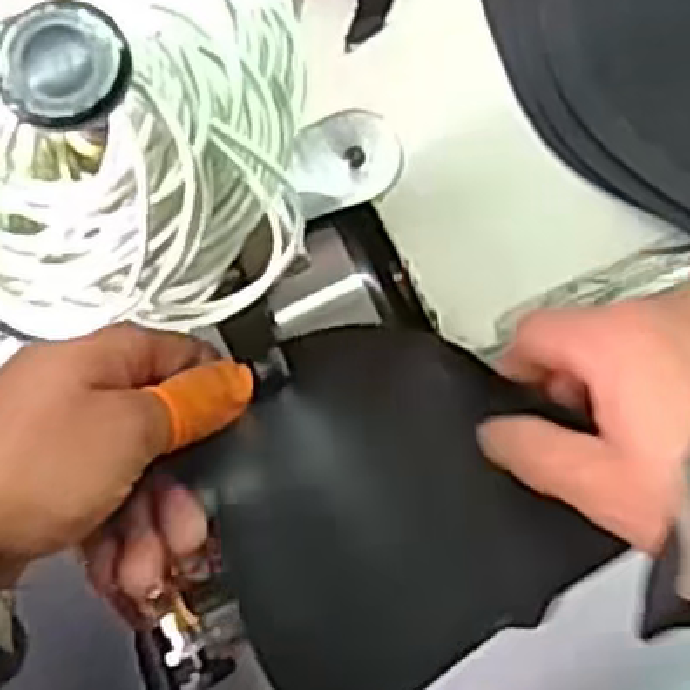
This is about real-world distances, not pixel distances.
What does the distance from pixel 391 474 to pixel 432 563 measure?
3.1cm

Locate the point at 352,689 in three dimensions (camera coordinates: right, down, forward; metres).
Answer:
(0.003, 0.108, 0.393)

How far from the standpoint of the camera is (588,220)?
16.52 inches

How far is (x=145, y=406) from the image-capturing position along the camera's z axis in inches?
14.31

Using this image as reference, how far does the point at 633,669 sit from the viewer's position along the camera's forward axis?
1.827 ft

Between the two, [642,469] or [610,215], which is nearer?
[642,469]

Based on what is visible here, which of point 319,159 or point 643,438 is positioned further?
point 319,159

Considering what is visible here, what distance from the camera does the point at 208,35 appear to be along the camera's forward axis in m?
0.24

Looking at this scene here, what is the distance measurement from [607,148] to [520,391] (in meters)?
0.09

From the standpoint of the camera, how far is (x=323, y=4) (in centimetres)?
43.1

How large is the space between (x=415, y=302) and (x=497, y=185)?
0.169ft

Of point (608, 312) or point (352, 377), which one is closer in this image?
point (608, 312)

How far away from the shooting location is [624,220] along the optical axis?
0.42m

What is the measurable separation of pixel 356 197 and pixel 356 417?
7.9 cm

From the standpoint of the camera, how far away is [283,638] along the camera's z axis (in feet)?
1.30

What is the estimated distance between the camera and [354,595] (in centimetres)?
39.7

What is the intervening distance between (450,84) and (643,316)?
0.418ft

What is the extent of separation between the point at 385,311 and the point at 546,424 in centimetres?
7.9

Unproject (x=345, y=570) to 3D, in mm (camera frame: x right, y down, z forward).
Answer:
(1, 72, 399)

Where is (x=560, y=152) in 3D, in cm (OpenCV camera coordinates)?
(7.7, -6.9, 42.2)

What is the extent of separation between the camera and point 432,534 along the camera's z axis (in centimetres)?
39.6
